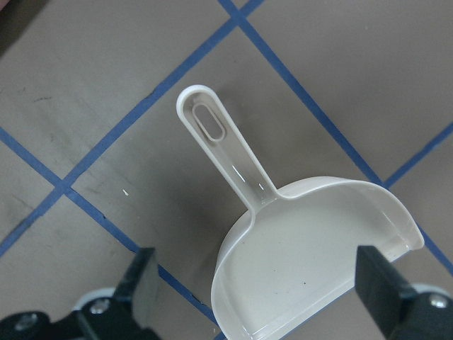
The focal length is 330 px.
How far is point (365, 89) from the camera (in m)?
0.339
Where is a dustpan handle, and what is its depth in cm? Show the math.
Position in the image: (200, 109)
Edge pixels: (185, 89), (267, 203)
Apparent span = √((267 - 185)² + (203 - 89)²) = 140 px
Real span ≈ 14.4 cm
Distance from the camera = focal length · real span / apparent span = 330 · 14.4 / 140 = 33.9 cm
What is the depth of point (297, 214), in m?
0.355
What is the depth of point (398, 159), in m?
0.357
